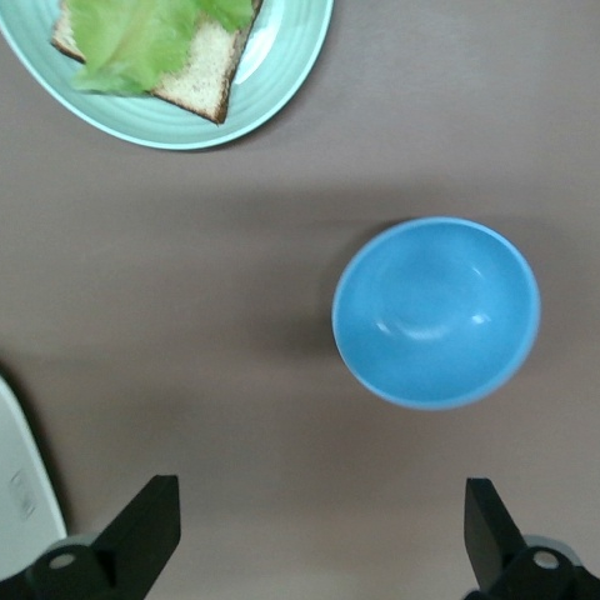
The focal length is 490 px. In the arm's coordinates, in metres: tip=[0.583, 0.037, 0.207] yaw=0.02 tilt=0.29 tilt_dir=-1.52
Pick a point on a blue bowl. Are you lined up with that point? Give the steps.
Blue bowl: at (436, 314)
Where the gripper would land: (336, 308)
Gap right in the picture ≈ 0.072 m
Gap up in the picture ≈ -0.019 m
Picture right, in the arm's axes = (cos(yaw), sin(yaw)) = (cos(0.02), sin(0.02)) = (1.000, 0.020)
Picture up, in the arm's axes = (-sin(yaw), cos(yaw)) = (-0.020, 1.000)
Move = gap right * picture right + gap up * picture up = 0.072 * (1.000, 0.020) + (-0.019) * (-0.020, 1.000) = (0.072, -0.018) m
Target = tip + move = (0.583, 0.037) + (0.072, -0.018) = (0.655, 0.019) m
Distance to move = sqrt(0.072^2 + (-0.018)^2) = 0.074 m
Lined up (within 0.02 m)? 0.074 >= 0.02, so no
